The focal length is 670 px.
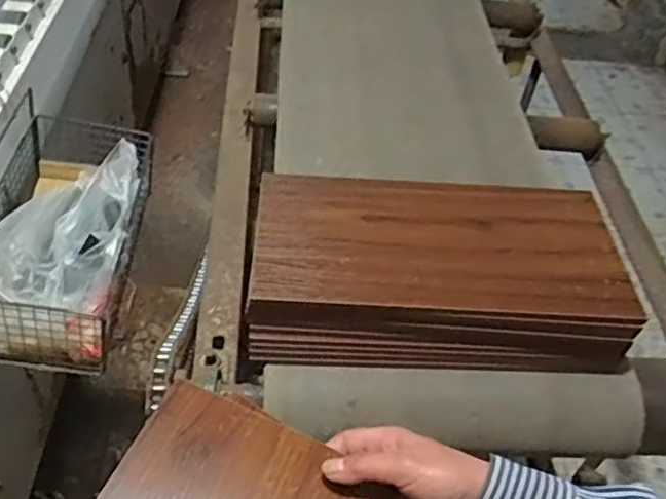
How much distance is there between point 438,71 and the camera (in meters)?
1.14

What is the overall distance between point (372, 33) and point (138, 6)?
895 millimetres

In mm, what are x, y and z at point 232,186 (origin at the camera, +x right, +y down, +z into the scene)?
(-152, -96, 1006)

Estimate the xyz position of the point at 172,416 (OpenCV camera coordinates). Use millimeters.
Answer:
(-127, 132, 522)

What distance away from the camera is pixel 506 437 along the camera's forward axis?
0.74 m

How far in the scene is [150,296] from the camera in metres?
1.66

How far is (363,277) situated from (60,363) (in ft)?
0.99

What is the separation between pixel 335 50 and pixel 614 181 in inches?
20.46

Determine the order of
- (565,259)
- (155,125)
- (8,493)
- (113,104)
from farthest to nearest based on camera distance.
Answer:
(155,125), (113,104), (8,493), (565,259)

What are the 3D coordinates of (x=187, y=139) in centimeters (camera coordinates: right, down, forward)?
(-46.5, -35.4, 212.1)

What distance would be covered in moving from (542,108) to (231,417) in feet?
2.84

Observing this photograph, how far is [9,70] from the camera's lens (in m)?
0.67

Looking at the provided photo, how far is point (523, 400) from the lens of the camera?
744 mm

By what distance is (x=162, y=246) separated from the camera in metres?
1.75

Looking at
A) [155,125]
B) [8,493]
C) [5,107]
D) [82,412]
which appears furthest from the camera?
[155,125]

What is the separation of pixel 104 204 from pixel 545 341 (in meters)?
0.47

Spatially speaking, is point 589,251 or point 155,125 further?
point 155,125

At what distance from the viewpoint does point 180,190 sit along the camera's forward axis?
196.6cm

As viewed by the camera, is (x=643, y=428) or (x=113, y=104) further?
(x=113, y=104)

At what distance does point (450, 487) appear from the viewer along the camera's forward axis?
18.61 inches

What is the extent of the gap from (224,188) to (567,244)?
503mm

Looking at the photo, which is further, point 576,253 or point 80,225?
point 576,253

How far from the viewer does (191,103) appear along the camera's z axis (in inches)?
90.06
